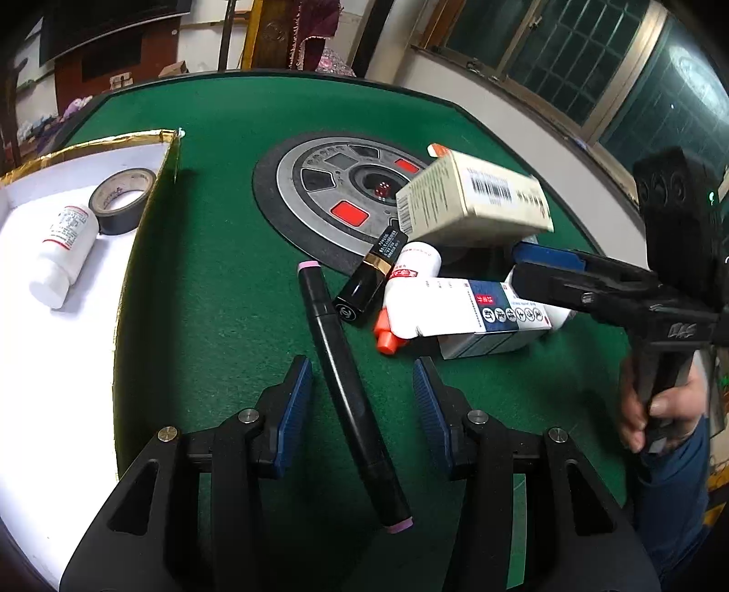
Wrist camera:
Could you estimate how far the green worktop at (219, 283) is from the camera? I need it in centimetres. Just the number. 14.5
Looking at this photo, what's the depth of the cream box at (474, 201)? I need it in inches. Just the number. 5.5
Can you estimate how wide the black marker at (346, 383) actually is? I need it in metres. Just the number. 0.015
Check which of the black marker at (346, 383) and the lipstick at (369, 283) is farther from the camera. lipstick
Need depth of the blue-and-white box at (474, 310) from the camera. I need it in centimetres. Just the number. 14.3
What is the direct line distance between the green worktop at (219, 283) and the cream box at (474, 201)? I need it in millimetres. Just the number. 149
